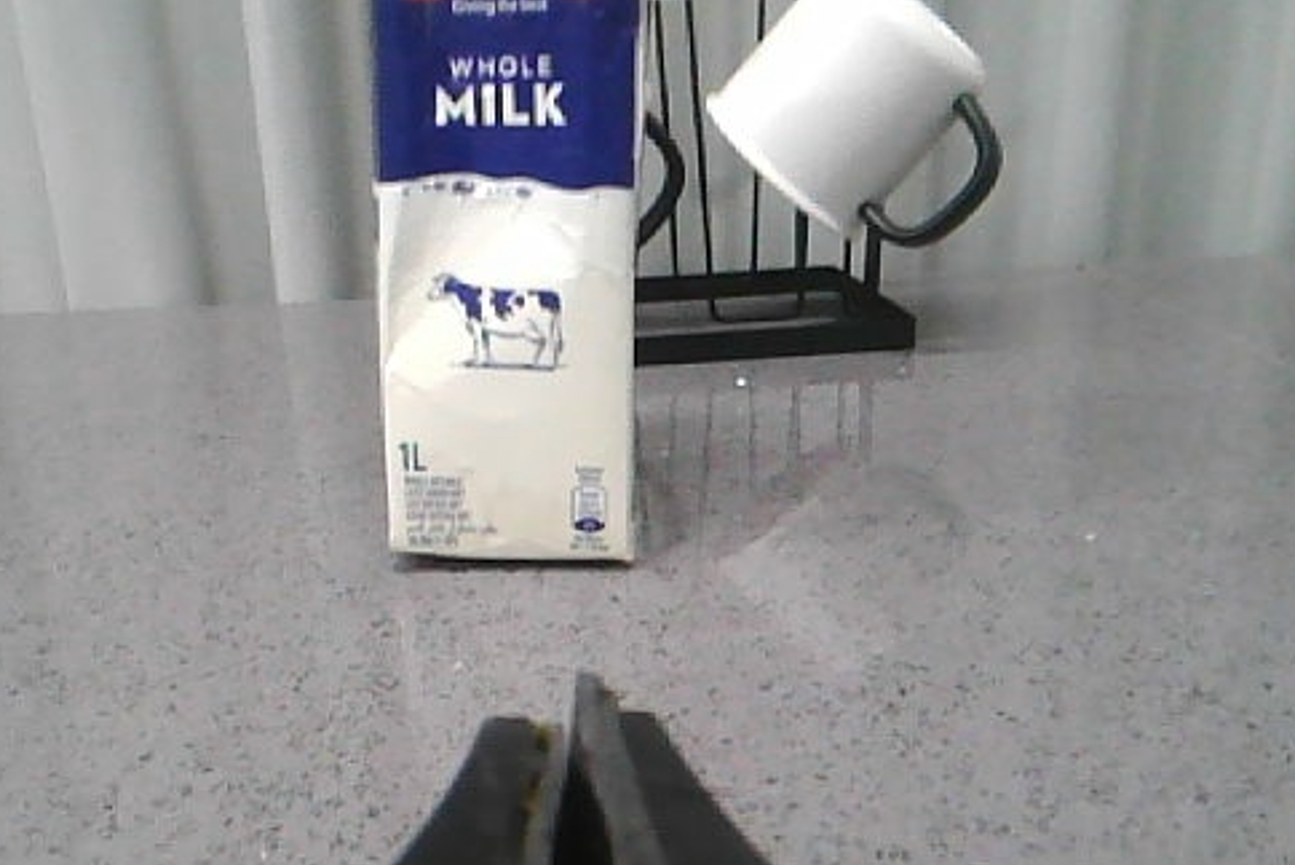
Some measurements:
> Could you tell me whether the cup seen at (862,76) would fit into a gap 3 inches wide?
no
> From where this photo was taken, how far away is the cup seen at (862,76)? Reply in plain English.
The camera sees the cup seen at (862,76) at a depth of 0.539 metres.
